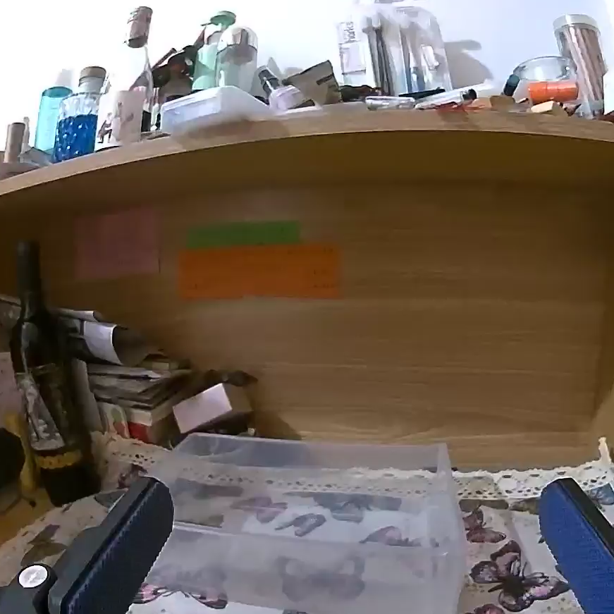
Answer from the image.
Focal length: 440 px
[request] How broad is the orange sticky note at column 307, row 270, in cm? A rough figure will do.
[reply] 6 cm
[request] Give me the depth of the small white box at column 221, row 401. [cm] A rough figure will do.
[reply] 46 cm
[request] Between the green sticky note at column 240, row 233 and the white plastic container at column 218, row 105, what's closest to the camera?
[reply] The white plastic container
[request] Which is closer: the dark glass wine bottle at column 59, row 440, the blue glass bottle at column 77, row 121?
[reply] The blue glass bottle
